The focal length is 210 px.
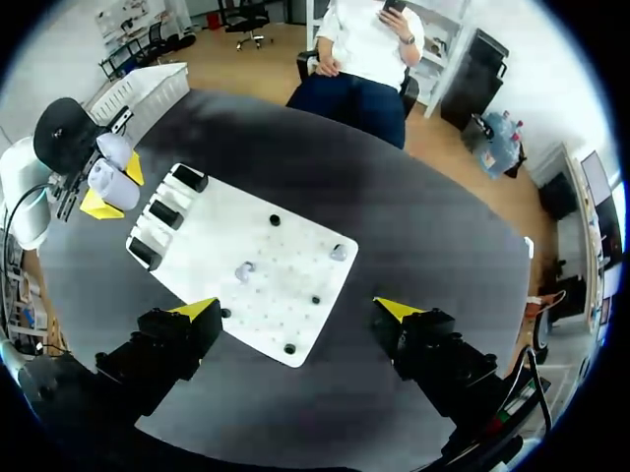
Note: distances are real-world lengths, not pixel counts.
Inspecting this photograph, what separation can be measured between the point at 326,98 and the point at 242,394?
0.868 metres

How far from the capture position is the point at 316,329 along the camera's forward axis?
204mm

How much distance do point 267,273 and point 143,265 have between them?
0.185 meters

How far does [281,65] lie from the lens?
64.50 inches

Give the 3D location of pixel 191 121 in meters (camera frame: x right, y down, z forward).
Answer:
(-0.218, -0.210, 0.323)

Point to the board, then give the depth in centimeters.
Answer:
(286, 237), 23.8 centimeters

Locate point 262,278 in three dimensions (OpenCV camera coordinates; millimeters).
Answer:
(-45, 54, 222)

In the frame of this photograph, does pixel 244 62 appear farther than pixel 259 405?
Yes

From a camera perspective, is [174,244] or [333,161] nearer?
[174,244]

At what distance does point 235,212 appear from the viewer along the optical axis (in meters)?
0.249

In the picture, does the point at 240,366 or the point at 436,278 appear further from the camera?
the point at 436,278

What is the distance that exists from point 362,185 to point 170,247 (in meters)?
0.269

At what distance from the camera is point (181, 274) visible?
0.726 ft

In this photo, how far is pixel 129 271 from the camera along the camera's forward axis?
224 mm

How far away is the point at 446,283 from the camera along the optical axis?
22.3 cm

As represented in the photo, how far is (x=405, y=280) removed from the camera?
0.743ft

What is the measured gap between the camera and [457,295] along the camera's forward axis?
0.713 ft

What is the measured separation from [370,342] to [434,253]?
5.61 inches
